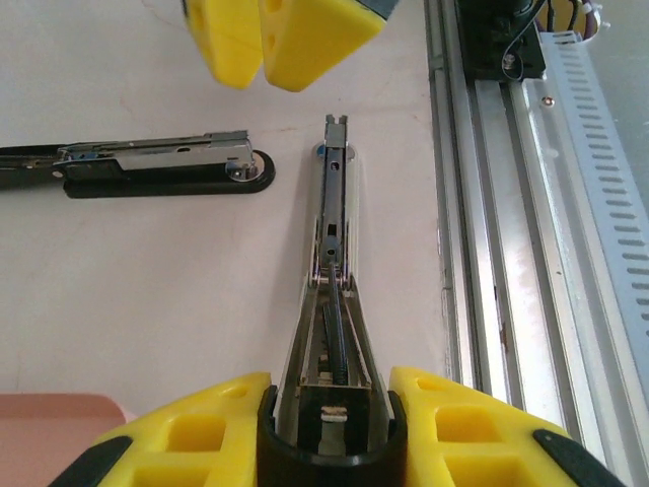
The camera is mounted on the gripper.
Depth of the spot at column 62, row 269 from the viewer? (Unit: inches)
10 inches
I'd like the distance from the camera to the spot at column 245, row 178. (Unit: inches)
11 inches
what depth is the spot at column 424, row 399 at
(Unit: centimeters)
8 centimeters
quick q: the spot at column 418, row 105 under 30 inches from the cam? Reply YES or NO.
YES
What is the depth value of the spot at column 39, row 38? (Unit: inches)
15 inches
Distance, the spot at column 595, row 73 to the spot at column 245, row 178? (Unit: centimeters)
33 centimeters
